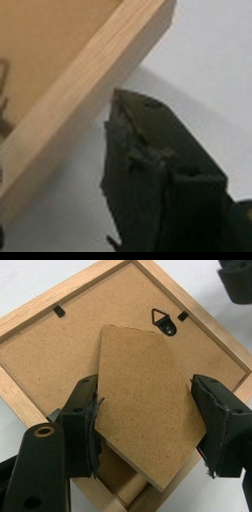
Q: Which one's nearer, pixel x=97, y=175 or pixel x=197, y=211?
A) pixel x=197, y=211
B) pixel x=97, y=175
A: A
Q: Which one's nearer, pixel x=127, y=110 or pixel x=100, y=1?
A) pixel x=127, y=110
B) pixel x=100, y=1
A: A
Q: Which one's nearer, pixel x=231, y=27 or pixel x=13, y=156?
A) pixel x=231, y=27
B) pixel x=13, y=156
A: B
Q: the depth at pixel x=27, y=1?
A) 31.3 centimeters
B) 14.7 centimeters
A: B
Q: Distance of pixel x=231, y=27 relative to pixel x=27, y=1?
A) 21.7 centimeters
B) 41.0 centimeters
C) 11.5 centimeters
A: C
